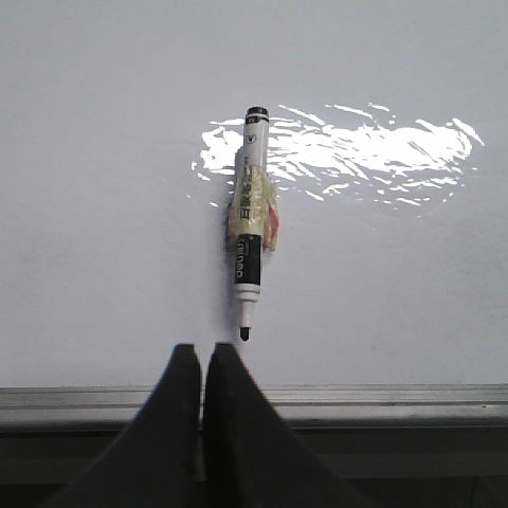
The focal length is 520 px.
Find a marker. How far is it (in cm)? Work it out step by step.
Location: (251, 209)
Endpoints: (244, 340), (253, 107)
Apparent span = √((253 − 244)² + (340 − 107)²) = 233 px
Real span ≈ 13.6 cm
Depth = focal length × real span ÷ apparent span = 520 × 13.6 ÷ 233 = 30.4 cm
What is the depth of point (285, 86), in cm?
35.2
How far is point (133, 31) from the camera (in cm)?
35.8
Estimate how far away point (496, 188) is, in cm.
33.8
